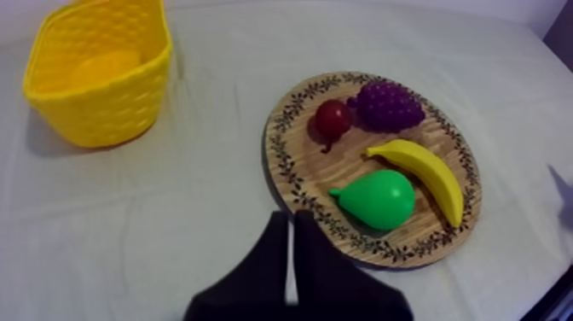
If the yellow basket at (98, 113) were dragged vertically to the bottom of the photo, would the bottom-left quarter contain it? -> yes
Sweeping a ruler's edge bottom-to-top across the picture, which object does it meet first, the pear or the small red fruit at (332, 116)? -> the pear
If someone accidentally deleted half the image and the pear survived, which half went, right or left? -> left
